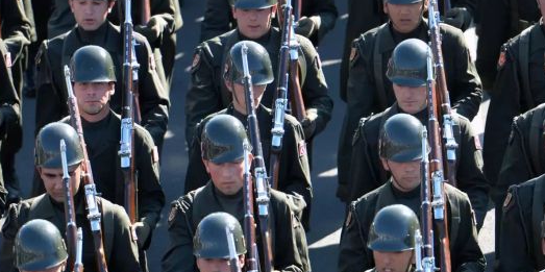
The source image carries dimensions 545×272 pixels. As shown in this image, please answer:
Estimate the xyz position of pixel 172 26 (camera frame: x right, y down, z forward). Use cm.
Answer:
(-79, -86, 1798)

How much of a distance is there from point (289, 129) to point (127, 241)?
155 cm

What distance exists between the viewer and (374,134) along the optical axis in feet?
50.2

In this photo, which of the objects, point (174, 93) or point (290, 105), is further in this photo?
point (174, 93)

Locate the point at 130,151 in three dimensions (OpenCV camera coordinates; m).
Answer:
(-0.95, 0.10, 15.23)

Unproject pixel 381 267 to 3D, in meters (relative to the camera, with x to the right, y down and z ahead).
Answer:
(0.66, 0.79, 13.65)

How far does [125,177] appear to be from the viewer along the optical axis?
50.2 ft

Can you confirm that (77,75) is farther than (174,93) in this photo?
No

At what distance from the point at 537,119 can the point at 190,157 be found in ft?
7.92

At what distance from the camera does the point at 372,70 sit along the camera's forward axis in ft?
53.3

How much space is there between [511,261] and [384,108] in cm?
217

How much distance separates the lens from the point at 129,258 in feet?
47.7

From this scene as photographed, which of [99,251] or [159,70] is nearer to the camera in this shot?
[99,251]

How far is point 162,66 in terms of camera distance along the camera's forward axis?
17447 mm

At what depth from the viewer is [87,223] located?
1454 centimetres

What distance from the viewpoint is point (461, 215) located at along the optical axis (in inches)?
566

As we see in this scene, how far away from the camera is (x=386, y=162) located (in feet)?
47.8

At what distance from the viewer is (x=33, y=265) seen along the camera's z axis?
1371cm

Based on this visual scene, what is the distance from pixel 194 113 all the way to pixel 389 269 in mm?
3091

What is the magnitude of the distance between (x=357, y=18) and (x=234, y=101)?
243cm

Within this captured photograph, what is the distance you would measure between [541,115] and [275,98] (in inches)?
73.6
